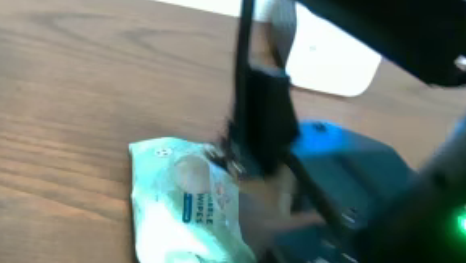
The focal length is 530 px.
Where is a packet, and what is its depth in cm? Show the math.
Pixel: (187, 237)
Edge pixels: (133, 210), (238, 205)
Span in pixels = sqrt((238 - 133)^2 + (210 - 205)^2) = 105 px
Physical span: about 6.3 cm
Depth = focal length * physical span / span in pixels = 530 * 6.3 / 105 = 31.8 cm
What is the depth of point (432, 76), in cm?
11.3
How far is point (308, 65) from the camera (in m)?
0.484
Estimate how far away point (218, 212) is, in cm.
30.7
